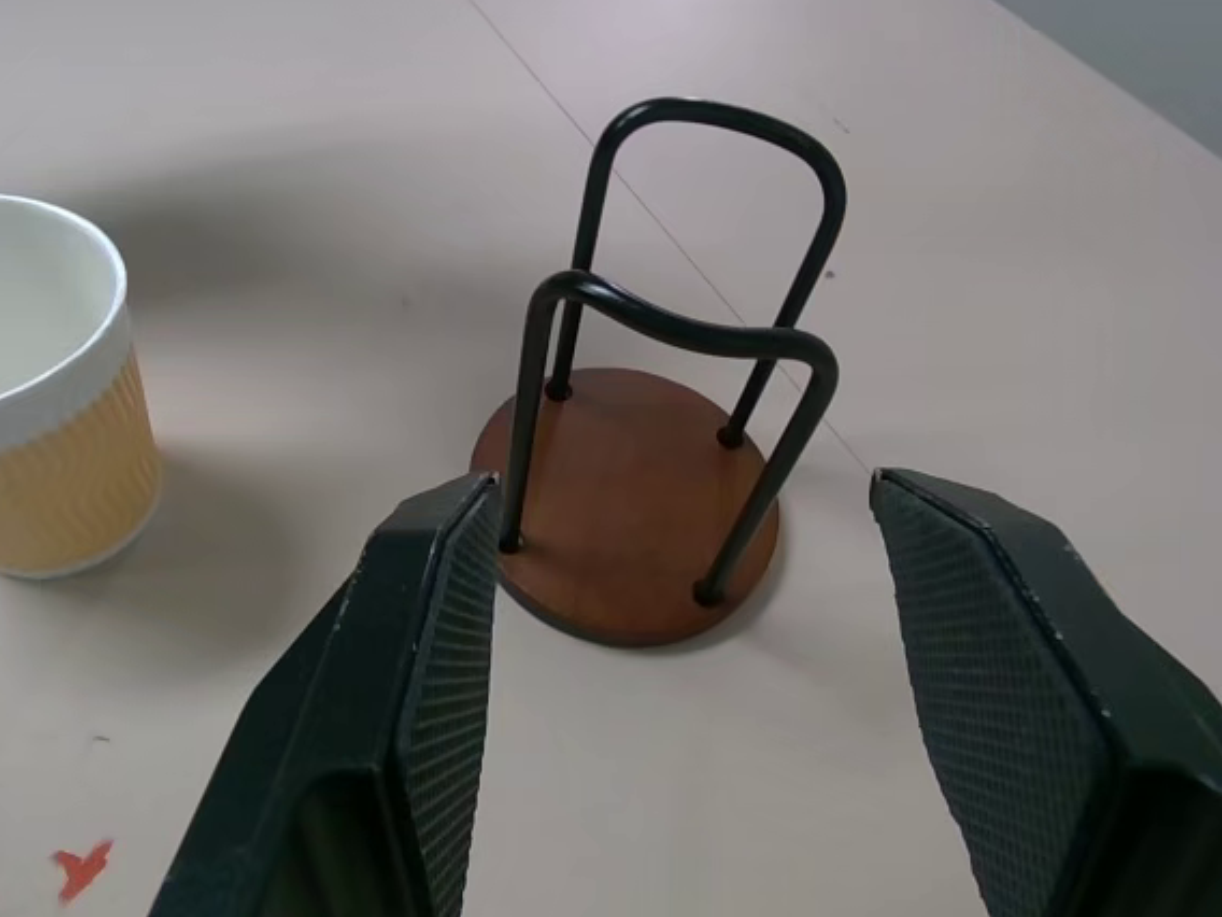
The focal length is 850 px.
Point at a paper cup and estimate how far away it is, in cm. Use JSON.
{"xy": [37, 446], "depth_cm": 19.3}
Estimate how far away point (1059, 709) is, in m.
0.064
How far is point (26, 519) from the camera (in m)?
0.210
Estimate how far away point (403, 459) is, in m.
0.281
